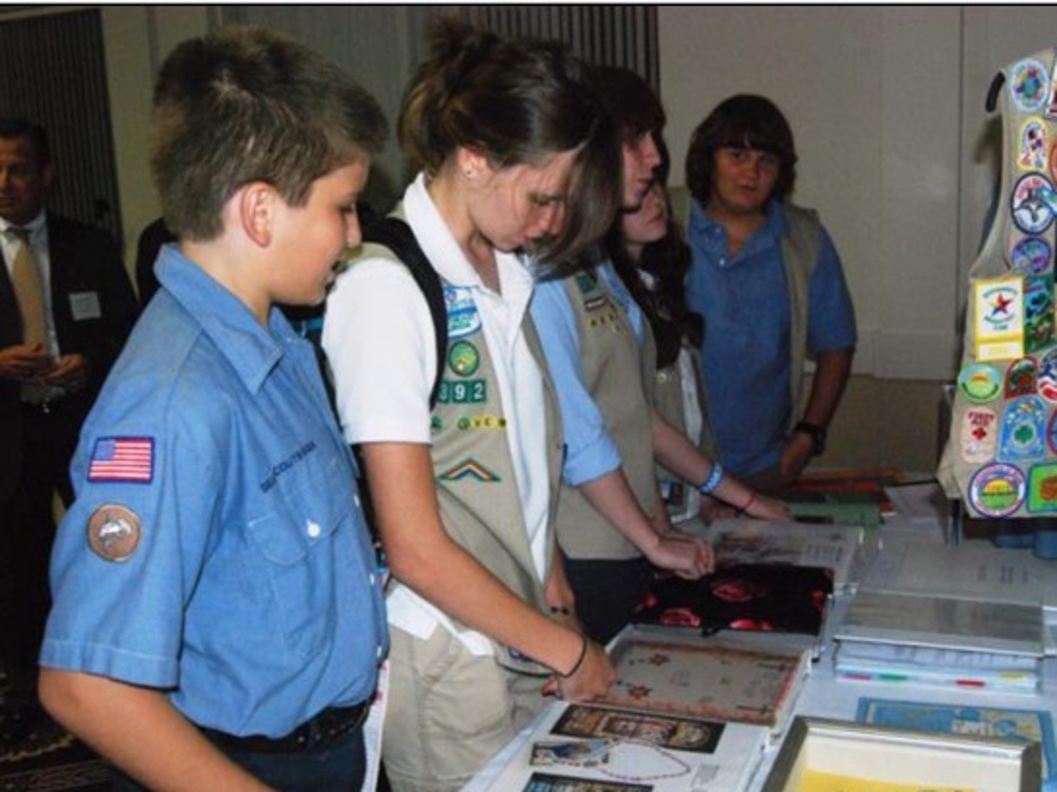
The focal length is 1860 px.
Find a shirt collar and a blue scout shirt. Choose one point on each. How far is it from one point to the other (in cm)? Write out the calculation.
Shirt collar: at (225, 318), depth ≈ 161.3 cm
Blue scout shirt: at (215, 525), depth ≈ 158.2 cm
Gap in the image plane ≈ 17.8 cm
Depth gap = 161.3 - 158.2 = 3.1 cm
Total distance = √(gap in the image plane² + depth gap²) = √(17.8² + 3.1²) = 18.1 cm
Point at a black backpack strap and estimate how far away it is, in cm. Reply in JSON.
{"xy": [419, 274], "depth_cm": 181.3}
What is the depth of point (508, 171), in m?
1.834
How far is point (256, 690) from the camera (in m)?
1.630
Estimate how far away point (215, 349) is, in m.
1.595
